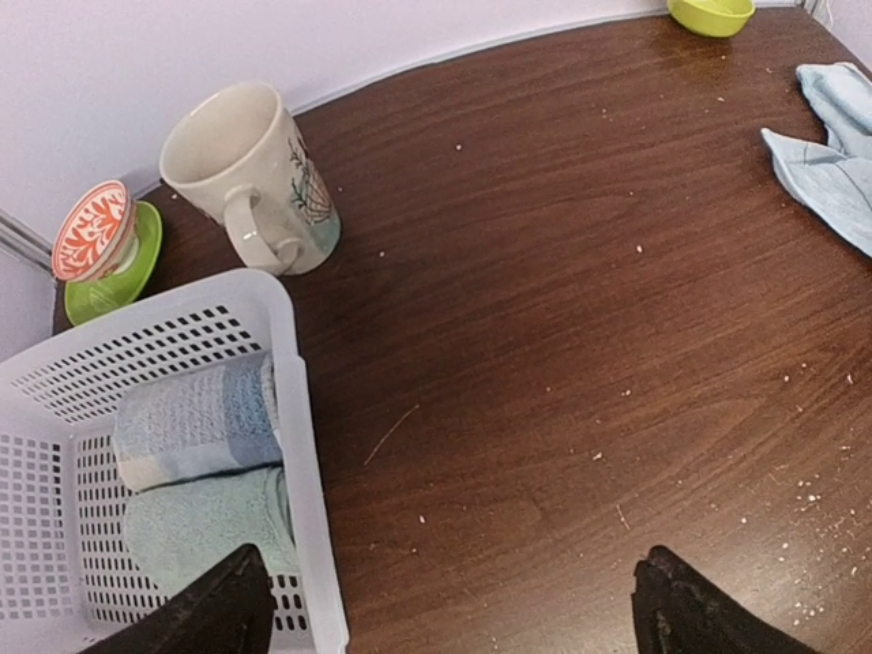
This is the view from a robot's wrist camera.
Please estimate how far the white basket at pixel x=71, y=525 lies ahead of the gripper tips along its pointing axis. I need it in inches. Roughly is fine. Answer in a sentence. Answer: The approach-axis offset between the TCP and the white basket at pixel x=71, y=525 is 6 in.
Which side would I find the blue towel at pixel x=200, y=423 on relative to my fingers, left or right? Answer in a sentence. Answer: To line up with the blue towel at pixel x=200, y=423, the gripper must shift left.
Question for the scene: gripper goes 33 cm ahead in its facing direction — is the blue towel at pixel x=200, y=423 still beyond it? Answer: No.
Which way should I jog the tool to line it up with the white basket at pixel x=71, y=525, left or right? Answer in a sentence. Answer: Horizontally, the white basket at pixel x=71, y=525 is offset from the gripper to the left.
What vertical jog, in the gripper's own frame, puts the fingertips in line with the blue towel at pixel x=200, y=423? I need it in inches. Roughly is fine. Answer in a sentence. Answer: The gripper's vertical error to the blue towel at pixel x=200, y=423, expressed in its own frame, is 3 in down.
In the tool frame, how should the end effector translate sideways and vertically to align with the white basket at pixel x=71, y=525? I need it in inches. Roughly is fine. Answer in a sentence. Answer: The in-plane displacement from the gripper axis to the white basket at pixel x=71, y=525 amounts to 14 in left and 8 in down.
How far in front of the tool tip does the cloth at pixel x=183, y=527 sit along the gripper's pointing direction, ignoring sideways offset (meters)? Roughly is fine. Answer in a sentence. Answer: Projected onto the approach axis, the distance from the fingertips to the cloth at pixel x=183, y=527 comes to 0.10 m.
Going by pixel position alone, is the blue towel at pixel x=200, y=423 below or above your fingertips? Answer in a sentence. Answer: In the photo, the blue towel at pixel x=200, y=423 is above the fingertips.
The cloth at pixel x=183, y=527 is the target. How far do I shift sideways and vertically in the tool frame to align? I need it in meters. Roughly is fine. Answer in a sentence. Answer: Aligning the claw with the cloth at pixel x=183, y=527 in the gripper's frame takes 0.17 m left and 0.12 m down.
